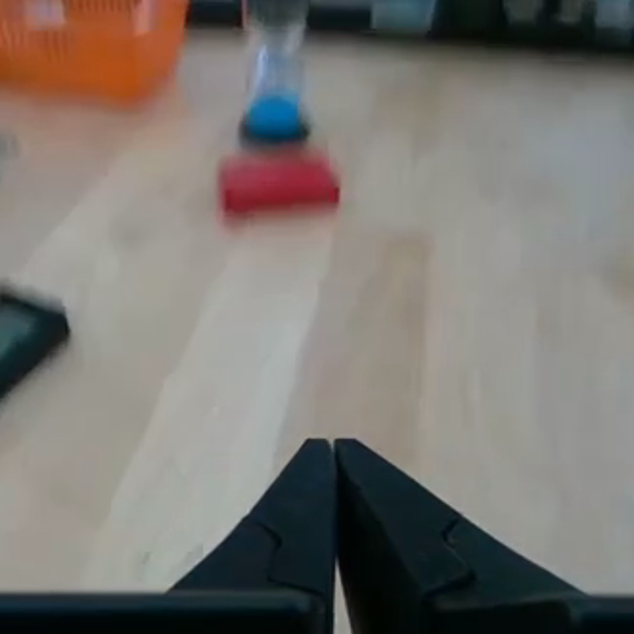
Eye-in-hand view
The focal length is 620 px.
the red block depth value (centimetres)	32
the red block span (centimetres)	6
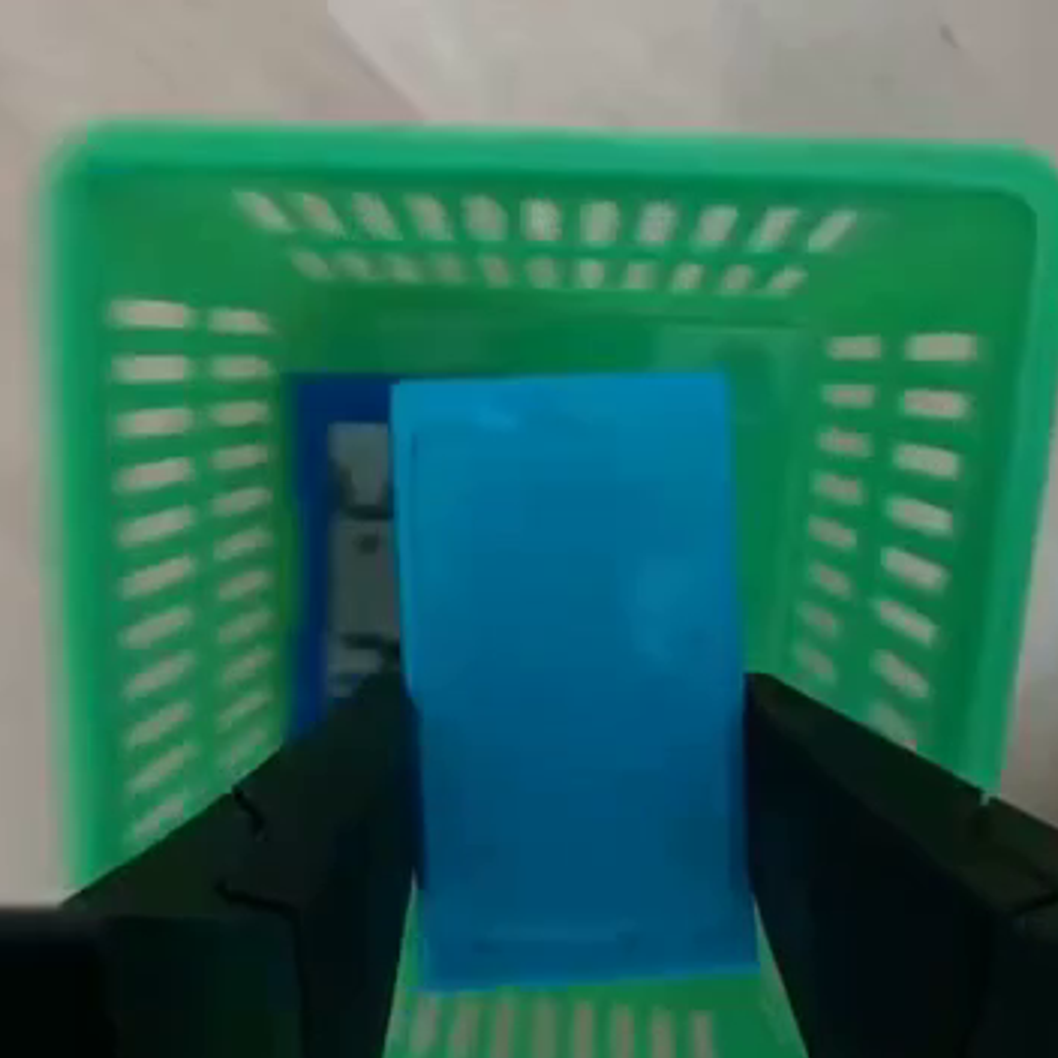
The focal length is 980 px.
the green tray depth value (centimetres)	13
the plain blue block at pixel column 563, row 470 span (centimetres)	6
